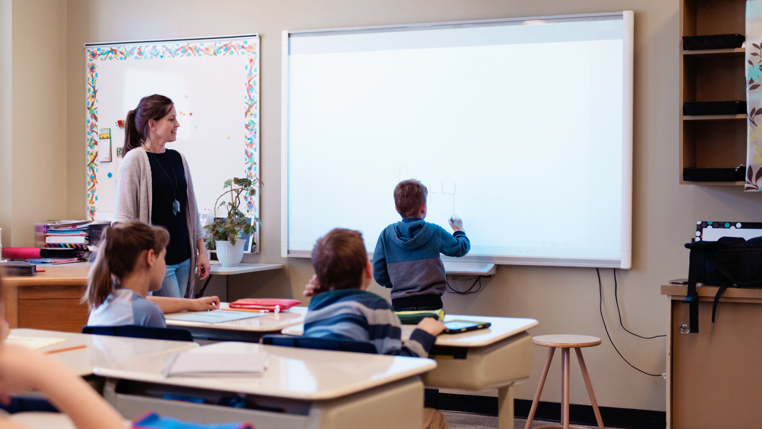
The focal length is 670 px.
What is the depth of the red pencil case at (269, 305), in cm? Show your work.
Edges: (229, 303), (300, 303)
Actual size ~ 27.7 cm
Size in pixels = 300 - 229 = 71 px
Depth = focal length * actual size / size in pixels = 670 * 27.7 / 71 = 261.4 cm
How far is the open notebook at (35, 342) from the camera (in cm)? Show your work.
Edges: (7, 337), (64, 341)
Actual size ~ 15.5 cm
Size in pixels = sqrt((64 - 7)**2 + (341 - 337)**2) = 57 px
Depth = focal length * actual size / size in pixels = 670 * 15.5 / 57 = 182.2 cm
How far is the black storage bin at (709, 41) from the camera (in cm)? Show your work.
Edges: (682, 43), (744, 40)
Actual size ~ 28.0 cm
Size in pixels = sqrt((744 - 682)**2 + (43 - 40)**2) = 62 px
Depth = focal length * actual size / size in pixels = 670 * 28.0 / 62 = 302.6 cm
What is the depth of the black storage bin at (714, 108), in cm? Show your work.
Edges: (682, 108), (746, 107)
Actual size ~ 28.8 cm
Size in pixels = sqrt((746 - 682)**2 + (108 - 107)**2) = 64 px
Depth = focal length * actual size / size in pixels = 670 * 28.8 / 64 = 301.5 cm
